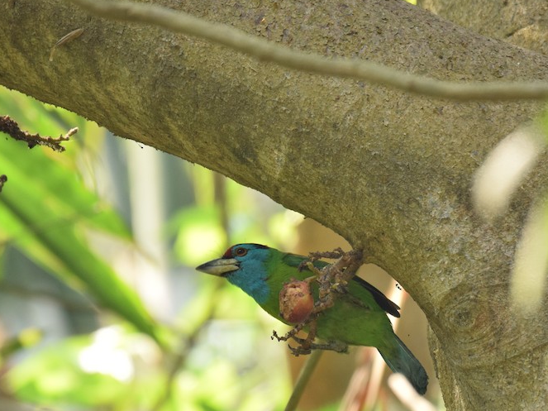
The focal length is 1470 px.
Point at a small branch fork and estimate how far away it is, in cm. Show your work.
Pixel: (326, 298)
Edges: (299, 355), (343, 250)
Apparent span = sqrt((343 - 299)^2 + (355 - 250)^2) = 114 px
Physical span: about 8.2 cm
Distance from the camera = focal length * physical span / apparent span = 1470 * 8.2 / 114 = 105.7 cm
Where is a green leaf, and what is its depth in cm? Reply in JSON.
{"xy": [50, 241], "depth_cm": 156.7}
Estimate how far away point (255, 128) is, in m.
0.945
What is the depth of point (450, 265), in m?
0.924
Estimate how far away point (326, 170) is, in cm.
93.9
